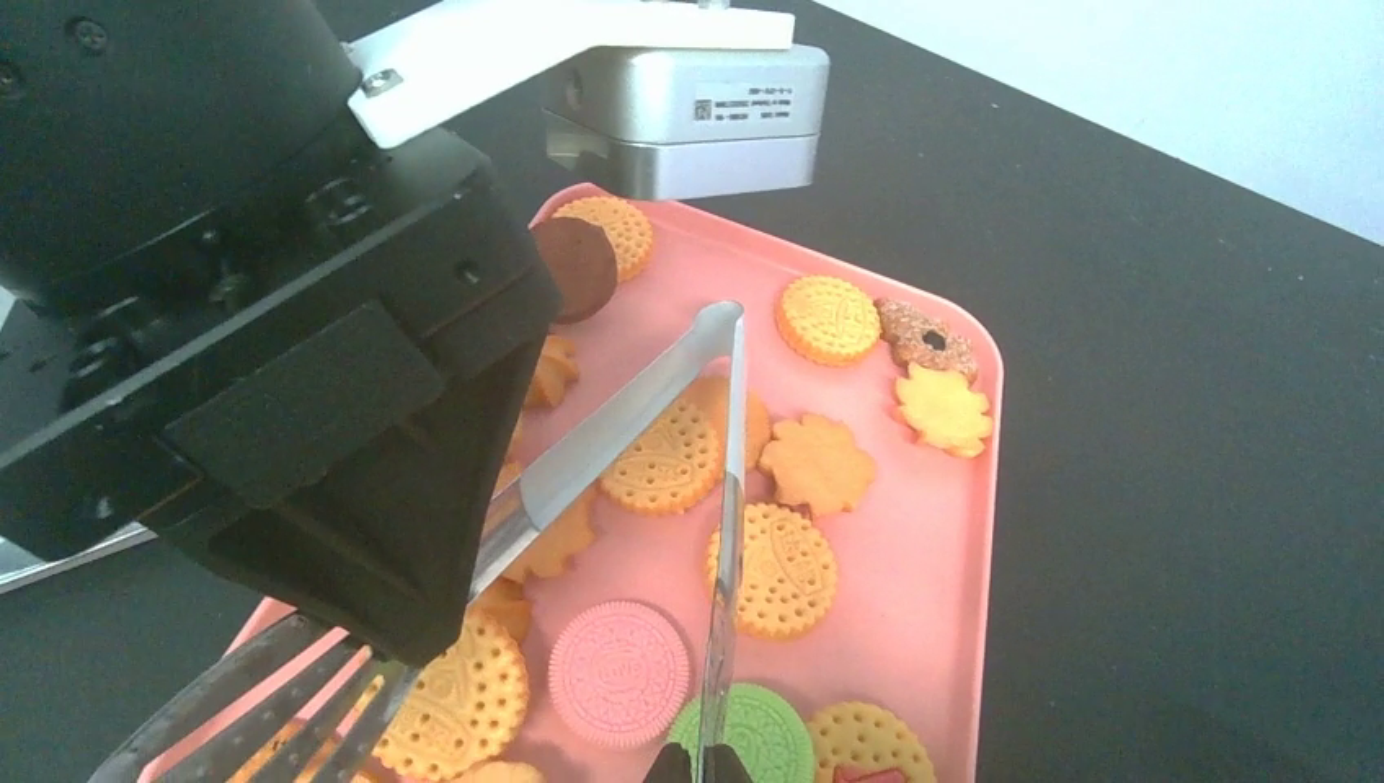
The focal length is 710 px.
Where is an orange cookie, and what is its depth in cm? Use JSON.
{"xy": [815, 460], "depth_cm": 26.6}
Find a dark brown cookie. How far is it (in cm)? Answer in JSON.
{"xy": [573, 245], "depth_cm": 29.0}
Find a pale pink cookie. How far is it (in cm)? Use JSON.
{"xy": [617, 667], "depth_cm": 21.8}
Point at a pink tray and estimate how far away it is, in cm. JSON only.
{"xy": [891, 653], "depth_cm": 24.1}
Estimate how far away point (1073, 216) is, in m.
0.411
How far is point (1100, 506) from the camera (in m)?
0.294
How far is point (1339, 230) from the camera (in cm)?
45.3
